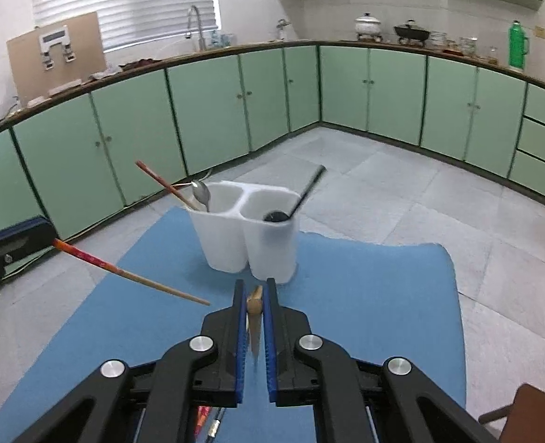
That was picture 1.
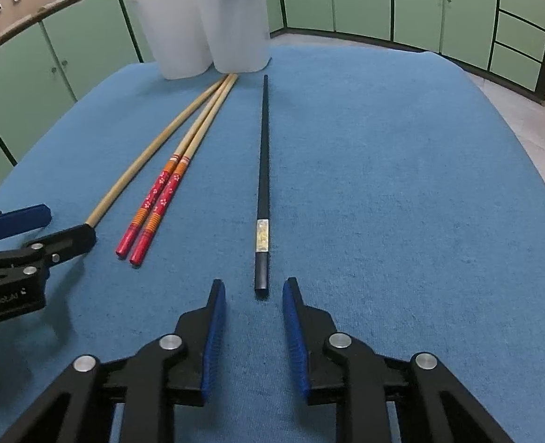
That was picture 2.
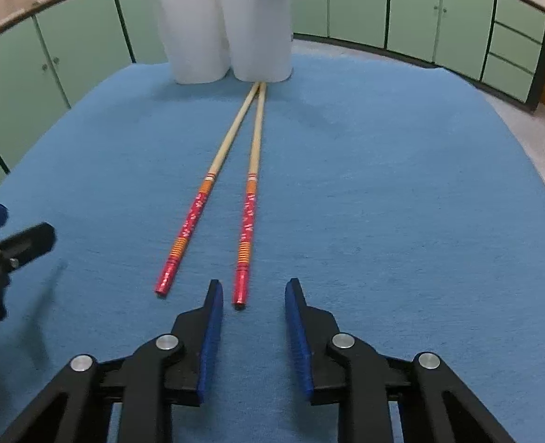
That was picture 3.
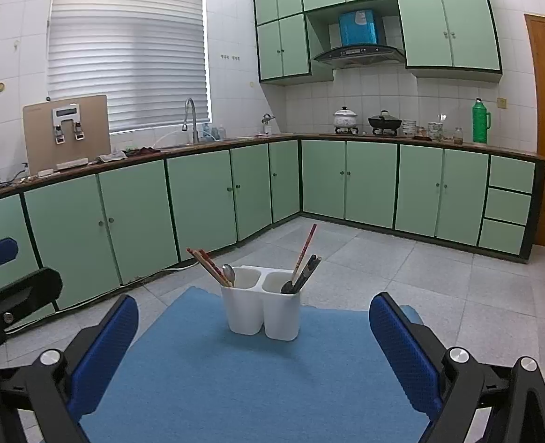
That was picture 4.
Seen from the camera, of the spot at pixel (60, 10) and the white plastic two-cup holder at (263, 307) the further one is the spot at pixel (60, 10).
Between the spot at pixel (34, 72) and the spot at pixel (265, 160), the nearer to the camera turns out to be the spot at pixel (34, 72).
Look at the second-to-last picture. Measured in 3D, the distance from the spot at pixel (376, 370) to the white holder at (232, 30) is 30 centimeters.
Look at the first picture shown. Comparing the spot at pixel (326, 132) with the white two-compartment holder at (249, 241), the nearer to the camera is the white two-compartment holder at (249, 241).
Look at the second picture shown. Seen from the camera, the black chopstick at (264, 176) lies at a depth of 18 centimeters.
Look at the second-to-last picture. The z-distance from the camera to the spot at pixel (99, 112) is 29 centimeters.
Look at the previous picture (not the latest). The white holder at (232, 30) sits 24 centimeters from the camera.
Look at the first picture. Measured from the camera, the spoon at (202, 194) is 40 centimeters away.
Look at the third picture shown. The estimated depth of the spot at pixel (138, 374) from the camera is 6 centimeters.
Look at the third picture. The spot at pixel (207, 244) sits 16 centimeters from the camera.
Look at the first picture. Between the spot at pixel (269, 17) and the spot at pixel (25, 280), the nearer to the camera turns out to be the spot at pixel (25, 280).
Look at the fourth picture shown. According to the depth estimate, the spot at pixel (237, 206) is 211 centimeters from the camera.
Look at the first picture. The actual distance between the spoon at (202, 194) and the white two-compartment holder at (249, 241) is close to 10 centimeters.
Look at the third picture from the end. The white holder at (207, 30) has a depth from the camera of 26 centimeters.
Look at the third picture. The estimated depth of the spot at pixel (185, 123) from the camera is 24 centimeters.
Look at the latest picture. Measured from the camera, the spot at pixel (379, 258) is 191 centimeters away.
